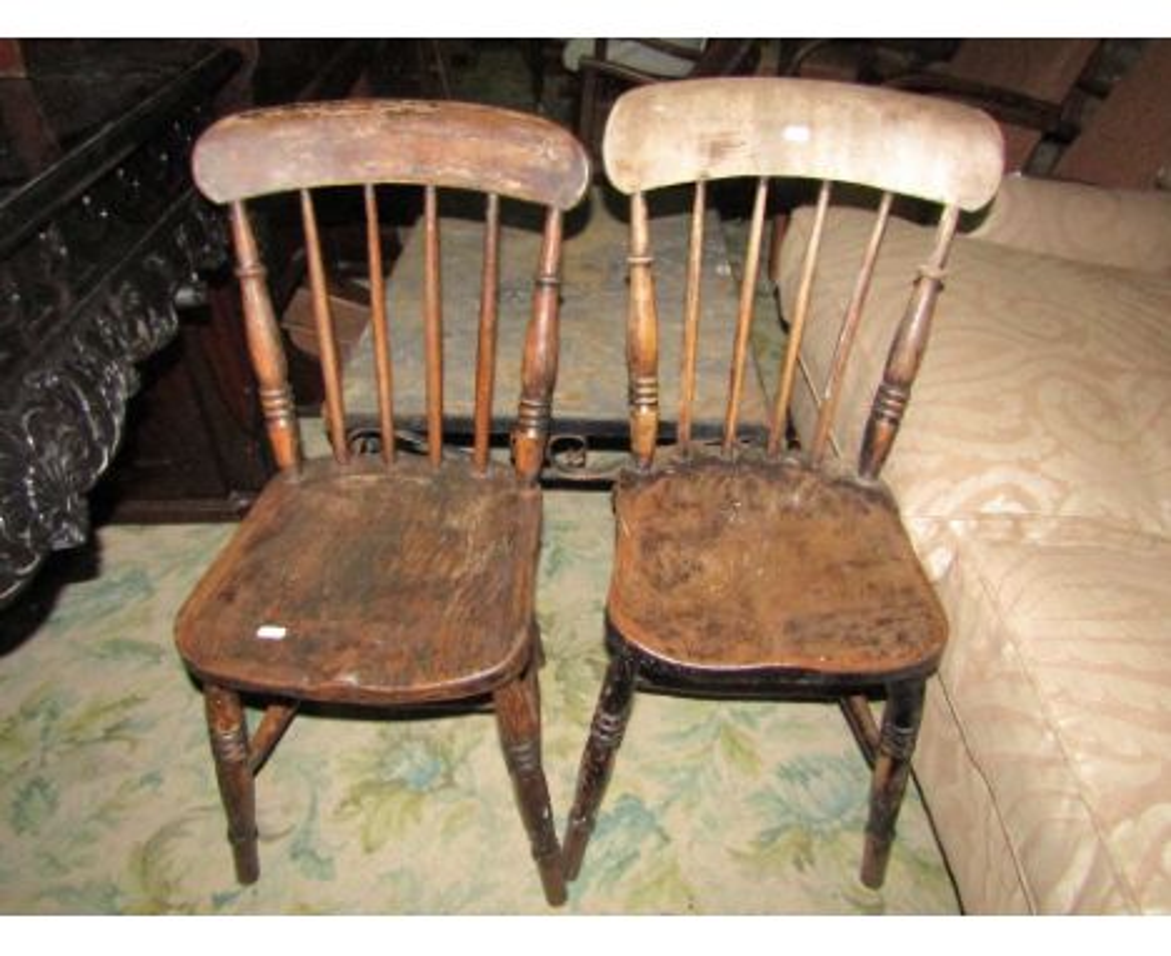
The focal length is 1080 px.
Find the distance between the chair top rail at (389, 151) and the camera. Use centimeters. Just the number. 108.3
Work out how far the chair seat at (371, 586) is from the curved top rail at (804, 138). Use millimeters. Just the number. 636
